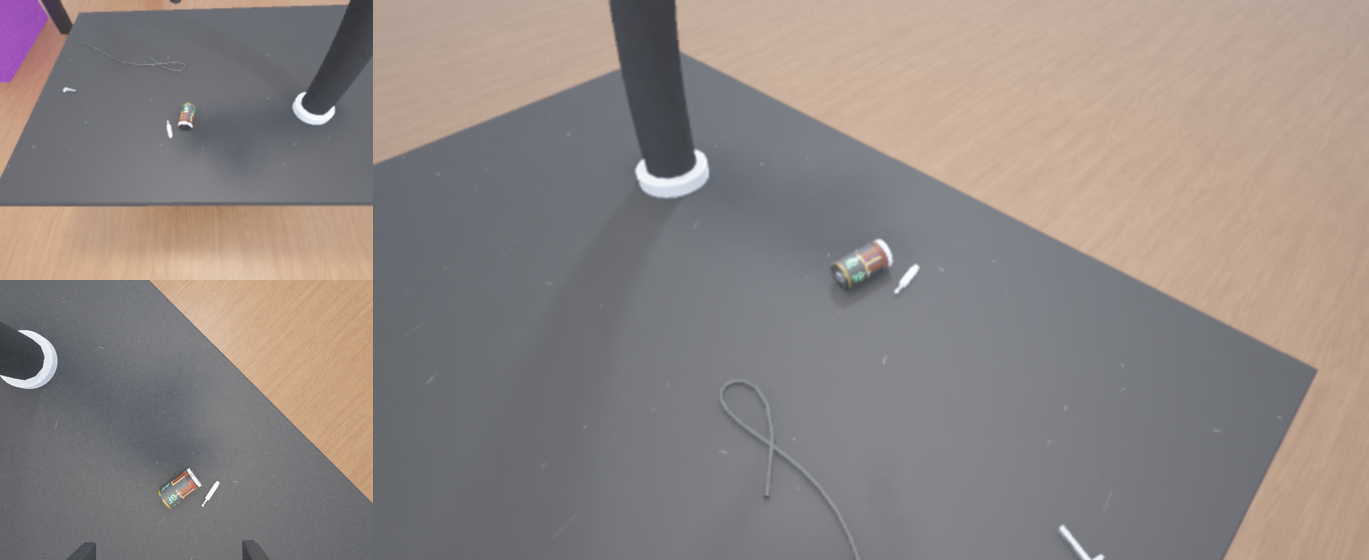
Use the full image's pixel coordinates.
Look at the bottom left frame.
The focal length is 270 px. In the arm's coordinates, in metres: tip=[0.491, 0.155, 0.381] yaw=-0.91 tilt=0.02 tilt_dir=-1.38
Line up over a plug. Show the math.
Plug: pixel (211, 492)
Going straight down, the gripper lands at: (178, 465)
Offset right in the picture ≈ 0.052 m
Offset up in the picture ≈ -0.043 m
Picture right, in the arm's axes = (cos(yaw), sin(yaw)) = (cos(-0.91), sin(-0.91)) = (0.614, -0.790)
Picture up, in the arm's axes = (-sin(yaw), cos(yaw)) = (0.790, 0.614)
Move = offset right * picture right + offset up * picture up = 0.052 * (0.614, -0.790) + (-0.043) * (0.790, 0.614) = (-0.002, -0.067) m
Target = tip + move = (0.491, 0.155) + (-0.002, -0.067) = (0.489, 0.088) m
Length of the move = sqrt((-0.002)^2 + (-0.067)^2) = 0.067 m
Already lined up (within 0.02 m)? 0.067 >= 0.02, so no
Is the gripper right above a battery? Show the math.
Battery: pixel (179, 488)
Going straight down, the gripper lands at: (178, 465)
Offset right in the picture ≈ 0.002 m
Offset up in the picture ≈ -0.030 m
Picture right, in the arm's axes = (cos(yaw), sin(yaw)) = (cos(-0.91), sin(-0.91)) = (0.614, -0.790)
Picture up, in the arm's axes = (-sin(yaw), cos(yaw)) = (0.790, 0.614)
Move = offset right * picture right + offset up * picture up = 0.002 * (0.614, -0.790) + (-0.030) * (0.790, 0.614) = (-0.022, -0.020) m
Target = tip + move = (0.491, 0.155) + (-0.022, -0.020) = (0.469, 0.135) m
Length of the move = sqrt((-0.022)^2 + (-0.020)^2) = 0.030 m
Lined up (within 0.02 m)? 0.030 >= 0.02, so no
